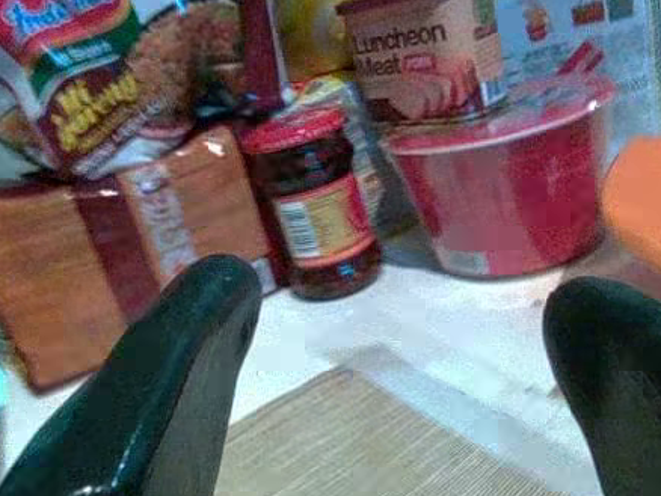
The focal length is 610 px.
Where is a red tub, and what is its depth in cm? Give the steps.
Pixel: (501, 186)
Edges: (422, 216), (604, 151)
Size in the image = √((604 - 422)² + (216 - 151)²) = 193 px
True size ≈ 10.0 cm
Distance from the camera = focal length × true size / size in the image = 610 × 10.0 / 193 = 31.6 cm
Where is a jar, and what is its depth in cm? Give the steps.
Pixel: (301, 151)
Edges: (277, 215), (360, 193)
Size in the image = √((360 - 277)² + (215 - 193)²) = 86 px
True size ≈ 5.0 cm
Distance from the camera = focal length × true size / size in the image = 610 × 5.0 / 86 = 35.5 cm
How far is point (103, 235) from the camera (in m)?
0.340
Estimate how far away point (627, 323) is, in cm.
8.2
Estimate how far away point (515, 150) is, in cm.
29.6
